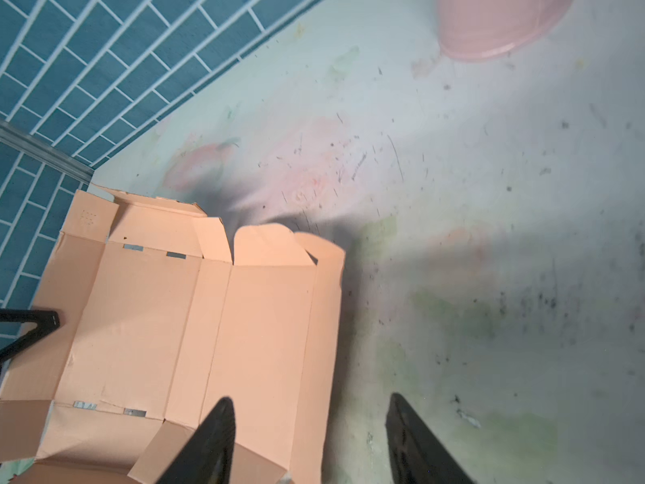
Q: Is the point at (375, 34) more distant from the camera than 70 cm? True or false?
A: false
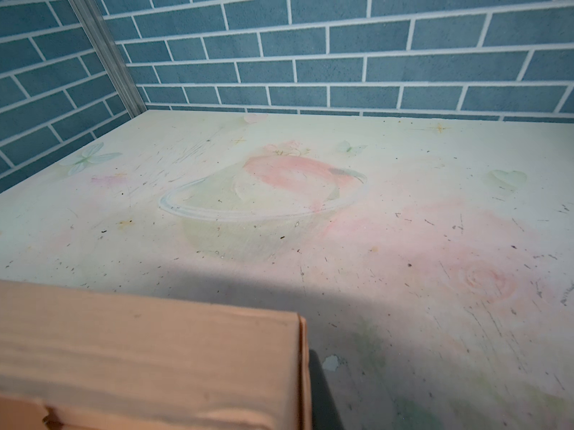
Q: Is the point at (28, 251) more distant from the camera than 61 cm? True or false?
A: false
